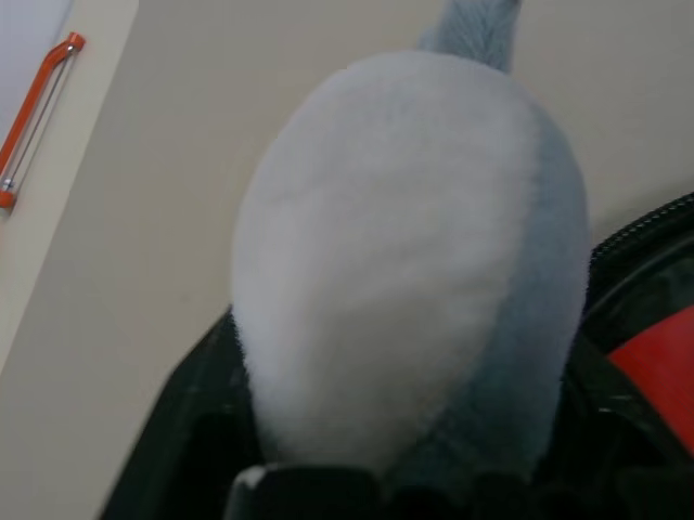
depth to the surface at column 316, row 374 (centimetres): 6
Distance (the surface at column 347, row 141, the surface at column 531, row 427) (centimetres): 5
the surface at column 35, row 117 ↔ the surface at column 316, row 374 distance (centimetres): 57
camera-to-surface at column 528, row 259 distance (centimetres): 6
